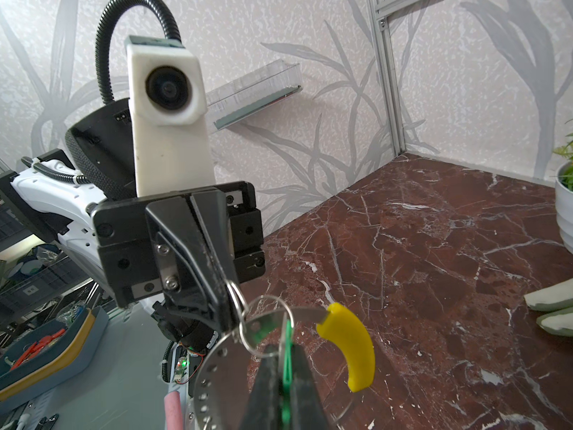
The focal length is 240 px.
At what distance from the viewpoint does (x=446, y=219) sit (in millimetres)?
528

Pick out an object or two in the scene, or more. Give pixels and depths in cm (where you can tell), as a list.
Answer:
- green tag [286, 354]: 8.1 cm
- yellow sleeve [351, 346]

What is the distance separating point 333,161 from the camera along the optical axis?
2.718ft

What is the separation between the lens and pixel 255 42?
633 millimetres

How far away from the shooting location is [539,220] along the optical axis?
1.451 ft

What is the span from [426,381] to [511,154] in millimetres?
531

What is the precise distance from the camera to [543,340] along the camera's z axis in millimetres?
313

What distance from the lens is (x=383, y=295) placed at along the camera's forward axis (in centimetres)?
44.9

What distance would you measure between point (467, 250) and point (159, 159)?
0.519 meters

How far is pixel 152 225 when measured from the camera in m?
0.131

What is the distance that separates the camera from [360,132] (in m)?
0.820

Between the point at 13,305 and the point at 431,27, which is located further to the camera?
the point at 13,305

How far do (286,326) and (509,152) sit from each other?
0.724 meters

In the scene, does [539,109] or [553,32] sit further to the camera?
[539,109]

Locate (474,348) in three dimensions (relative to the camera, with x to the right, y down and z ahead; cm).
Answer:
(25.6, 17.0, 33.4)

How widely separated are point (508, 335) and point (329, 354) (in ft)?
0.808

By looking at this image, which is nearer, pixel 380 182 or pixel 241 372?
pixel 241 372

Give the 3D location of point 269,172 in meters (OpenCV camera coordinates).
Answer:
(-0.056, -0.127, 0.770)
